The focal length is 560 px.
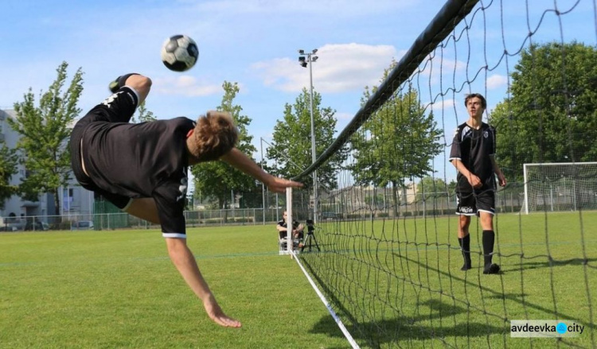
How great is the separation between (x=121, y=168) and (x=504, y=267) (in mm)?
5928

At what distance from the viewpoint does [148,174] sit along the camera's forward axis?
3113 millimetres

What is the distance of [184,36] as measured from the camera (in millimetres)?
4938

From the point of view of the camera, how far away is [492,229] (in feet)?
23.0

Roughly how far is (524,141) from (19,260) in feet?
44.0

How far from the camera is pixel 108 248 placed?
1812 centimetres

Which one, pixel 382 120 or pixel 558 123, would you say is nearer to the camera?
pixel 558 123

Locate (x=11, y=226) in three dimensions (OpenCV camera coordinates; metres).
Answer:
(-23.36, 4.28, 45.78)

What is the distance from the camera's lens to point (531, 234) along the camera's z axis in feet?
48.0

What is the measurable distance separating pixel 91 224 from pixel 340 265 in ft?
131

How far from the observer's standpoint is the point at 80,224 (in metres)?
43.5

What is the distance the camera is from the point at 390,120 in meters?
4.83

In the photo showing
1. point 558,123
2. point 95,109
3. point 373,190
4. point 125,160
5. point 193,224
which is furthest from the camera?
point 193,224

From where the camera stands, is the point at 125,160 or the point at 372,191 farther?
the point at 372,191

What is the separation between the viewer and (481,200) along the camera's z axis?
710 centimetres

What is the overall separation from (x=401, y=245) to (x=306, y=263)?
3.58 meters

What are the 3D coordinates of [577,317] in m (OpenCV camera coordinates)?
(2.21, 1.13, 4.45)

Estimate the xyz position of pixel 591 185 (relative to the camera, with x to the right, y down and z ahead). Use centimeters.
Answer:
(734, 28, 1407)

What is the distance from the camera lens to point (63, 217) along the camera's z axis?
43.4 metres

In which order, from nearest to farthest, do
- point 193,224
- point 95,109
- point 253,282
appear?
1. point 95,109
2. point 253,282
3. point 193,224

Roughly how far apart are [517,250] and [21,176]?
67529 mm

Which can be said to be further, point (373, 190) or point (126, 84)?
point (373, 190)

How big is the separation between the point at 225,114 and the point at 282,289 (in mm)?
4371
